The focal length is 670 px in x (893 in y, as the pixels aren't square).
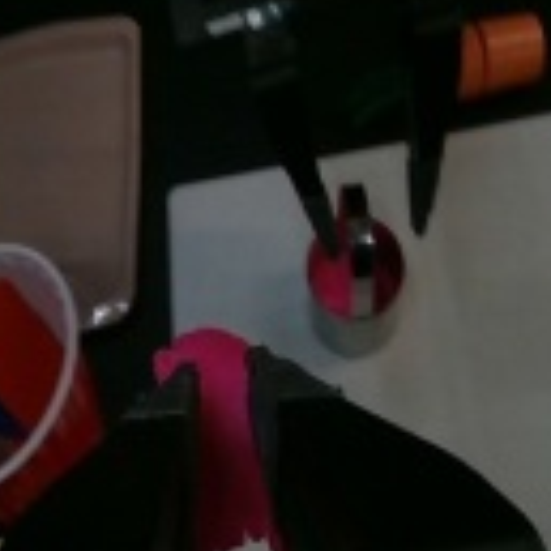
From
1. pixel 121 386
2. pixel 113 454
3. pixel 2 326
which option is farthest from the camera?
pixel 121 386

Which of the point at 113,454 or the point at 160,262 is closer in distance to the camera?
the point at 113,454

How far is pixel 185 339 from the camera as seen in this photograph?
0.142 meters

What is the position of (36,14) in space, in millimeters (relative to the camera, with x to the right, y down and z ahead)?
(-179, -147, 485)

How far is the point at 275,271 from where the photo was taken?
15.39 inches

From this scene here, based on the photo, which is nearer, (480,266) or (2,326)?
(2,326)

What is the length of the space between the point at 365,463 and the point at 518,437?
0.916ft

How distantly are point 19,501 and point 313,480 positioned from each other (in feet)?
0.718

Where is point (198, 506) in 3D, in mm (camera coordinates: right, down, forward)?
(-16, 35, 135)

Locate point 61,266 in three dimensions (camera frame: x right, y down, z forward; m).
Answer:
(-0.131, -0.004, 0.399)

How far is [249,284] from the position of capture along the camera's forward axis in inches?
15.30

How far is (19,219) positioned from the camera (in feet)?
1.363

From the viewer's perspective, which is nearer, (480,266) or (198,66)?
(480,266)

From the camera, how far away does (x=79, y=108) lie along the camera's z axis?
0.446m

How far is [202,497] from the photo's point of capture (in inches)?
5.34

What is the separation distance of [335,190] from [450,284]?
0.079 meters

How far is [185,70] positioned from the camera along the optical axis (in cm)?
45.3

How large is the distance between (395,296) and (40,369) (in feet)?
0.588

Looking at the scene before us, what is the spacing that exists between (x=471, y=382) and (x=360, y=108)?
14.9cm

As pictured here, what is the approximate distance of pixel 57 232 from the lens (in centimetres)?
40.9

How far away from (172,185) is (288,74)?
0.590 ft

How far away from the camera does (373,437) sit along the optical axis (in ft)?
0.330

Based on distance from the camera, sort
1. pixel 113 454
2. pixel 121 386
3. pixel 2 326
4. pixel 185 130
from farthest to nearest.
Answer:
1. pixel 185 130
2. pixel 121 386
3. pixel 2 326
4. pixel 113 454
